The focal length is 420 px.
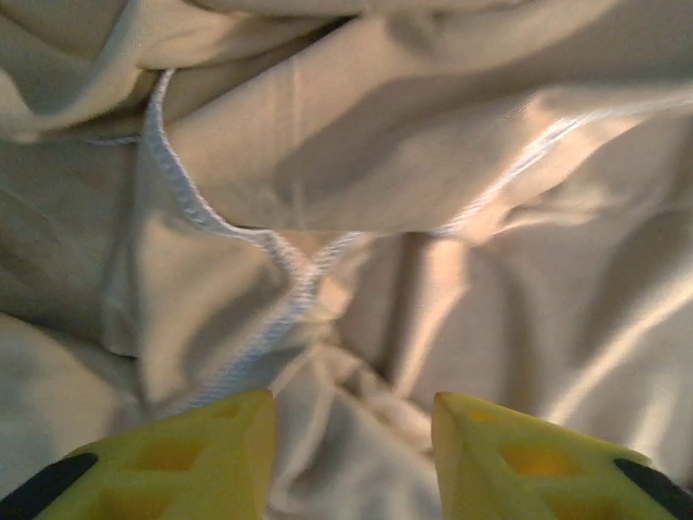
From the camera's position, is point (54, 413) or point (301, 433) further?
point (54, 413)

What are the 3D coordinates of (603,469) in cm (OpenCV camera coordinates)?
(3.7, 3.0, 5.9)

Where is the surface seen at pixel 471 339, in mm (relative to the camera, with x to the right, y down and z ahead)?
(41, 26, 138)

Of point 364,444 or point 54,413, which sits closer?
point 364,444

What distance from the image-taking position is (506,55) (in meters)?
0.117

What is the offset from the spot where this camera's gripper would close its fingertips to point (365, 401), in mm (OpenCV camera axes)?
(5, 13, 46)

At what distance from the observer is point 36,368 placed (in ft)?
0.497

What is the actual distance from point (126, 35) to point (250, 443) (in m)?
0.115

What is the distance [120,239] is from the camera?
13.8 centimetres

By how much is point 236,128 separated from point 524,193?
8.6 centimetres

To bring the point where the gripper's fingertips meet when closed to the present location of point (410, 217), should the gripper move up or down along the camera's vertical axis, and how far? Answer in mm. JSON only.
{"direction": "up", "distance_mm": 46}

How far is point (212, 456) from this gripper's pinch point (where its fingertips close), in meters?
0.037

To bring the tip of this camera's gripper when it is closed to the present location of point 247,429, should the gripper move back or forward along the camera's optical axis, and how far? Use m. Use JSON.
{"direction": "back", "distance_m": 0.020}

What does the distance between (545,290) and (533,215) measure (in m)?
0.025

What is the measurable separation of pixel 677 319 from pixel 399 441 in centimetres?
9.6

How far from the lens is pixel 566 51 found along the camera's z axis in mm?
116

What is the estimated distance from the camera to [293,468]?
0.132 meters

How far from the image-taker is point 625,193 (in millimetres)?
124

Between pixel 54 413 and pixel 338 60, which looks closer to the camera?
pixel 338 60

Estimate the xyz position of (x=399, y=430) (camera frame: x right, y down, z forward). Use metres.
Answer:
(0.017, 0.055, 0.136)

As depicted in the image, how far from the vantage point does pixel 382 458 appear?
0.132m

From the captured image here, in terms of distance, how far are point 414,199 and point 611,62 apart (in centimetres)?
6.7

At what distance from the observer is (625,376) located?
137 mm

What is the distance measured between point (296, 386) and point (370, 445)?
0.099 feet

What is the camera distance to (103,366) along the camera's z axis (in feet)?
0.490
